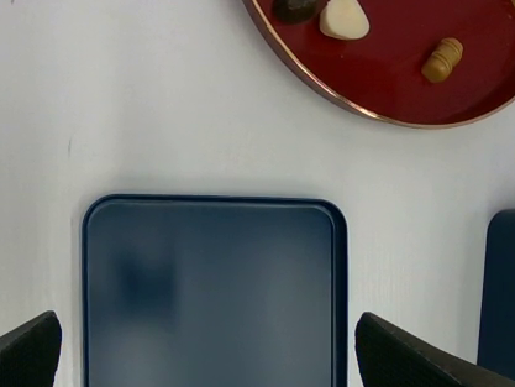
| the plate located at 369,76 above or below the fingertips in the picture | above |
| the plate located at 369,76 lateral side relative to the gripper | right |
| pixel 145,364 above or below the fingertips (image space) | below |
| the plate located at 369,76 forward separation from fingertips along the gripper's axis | 255 mm |
